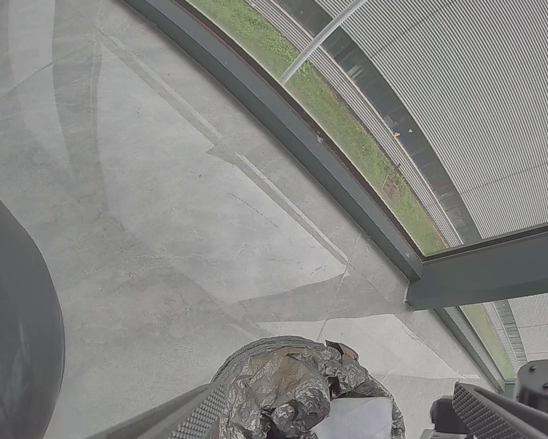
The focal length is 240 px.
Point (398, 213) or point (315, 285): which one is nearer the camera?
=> point (315, 285)
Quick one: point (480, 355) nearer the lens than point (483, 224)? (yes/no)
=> no
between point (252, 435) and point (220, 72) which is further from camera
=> point (220, 72)
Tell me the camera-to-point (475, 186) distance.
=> approximately 445 millimeters
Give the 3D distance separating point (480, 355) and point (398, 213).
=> approximately 904 millimeters
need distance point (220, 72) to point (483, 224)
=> approximately 759 millimeters
